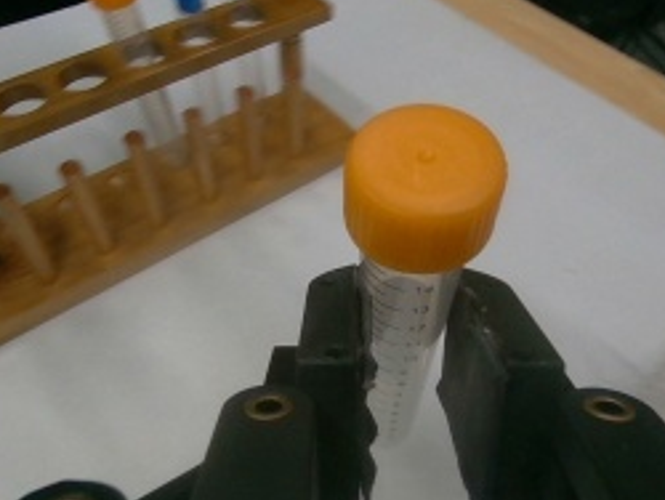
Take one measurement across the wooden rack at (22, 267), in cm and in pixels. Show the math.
Actual span ≈ 10.5 cm
Edges: (70, 59), (144, 267)
Apparent span = sqrt((144 - 70)^2 + (267 - 59)^2) = 221 px
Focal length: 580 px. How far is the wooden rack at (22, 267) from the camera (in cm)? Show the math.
Depth = focal length * actual span / apparent span = 580 * 10.5 / 221 = 27.6 cm
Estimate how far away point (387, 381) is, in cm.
10.6
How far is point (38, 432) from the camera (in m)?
0.253
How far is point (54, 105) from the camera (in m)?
0.254
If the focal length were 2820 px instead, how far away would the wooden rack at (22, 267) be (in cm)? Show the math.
Depth = focal length * actual span / apparent span = 2820 * 10.5 / 221 = 134.0 cm
